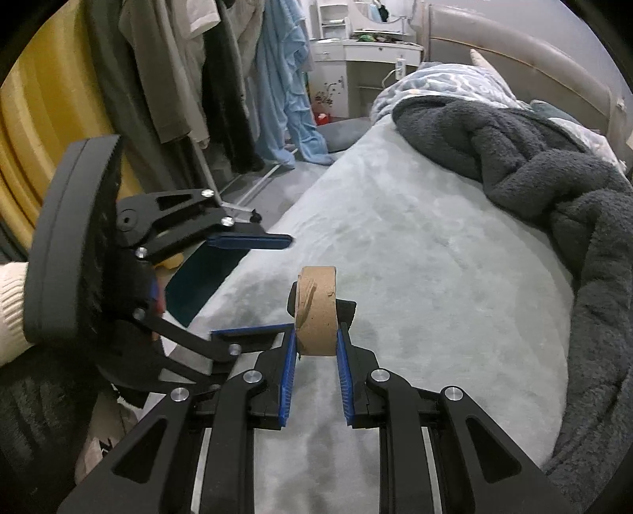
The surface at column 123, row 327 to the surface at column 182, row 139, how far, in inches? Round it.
It comes to 37 in.
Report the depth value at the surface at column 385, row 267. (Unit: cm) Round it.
23 cm from the camera.
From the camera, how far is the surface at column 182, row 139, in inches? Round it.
The camera is 29 in from the surface at column 182, row 139.
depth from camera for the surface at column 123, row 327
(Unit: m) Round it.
Maybe 0.10 m.
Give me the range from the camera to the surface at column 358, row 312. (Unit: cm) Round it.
About 21 cm.
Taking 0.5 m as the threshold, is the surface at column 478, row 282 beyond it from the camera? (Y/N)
N
